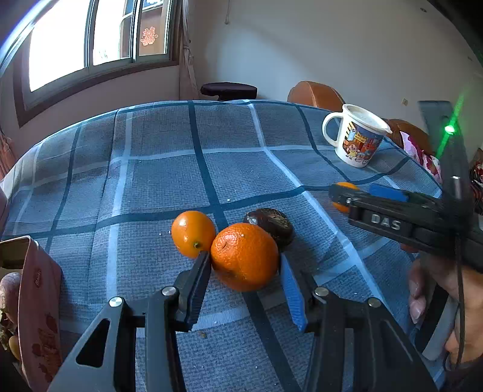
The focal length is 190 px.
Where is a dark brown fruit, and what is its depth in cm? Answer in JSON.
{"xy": [270, 225], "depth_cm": 14.3}
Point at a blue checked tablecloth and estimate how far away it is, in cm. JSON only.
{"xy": [157, 180], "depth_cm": 19.8}
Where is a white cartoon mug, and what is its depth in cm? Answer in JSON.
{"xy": [356, 137], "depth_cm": 25.6}
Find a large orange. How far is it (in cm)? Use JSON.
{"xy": [244, 256], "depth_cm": 10.6}
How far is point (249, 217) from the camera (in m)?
0.150
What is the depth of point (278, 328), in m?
0.109
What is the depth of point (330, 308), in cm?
6.3
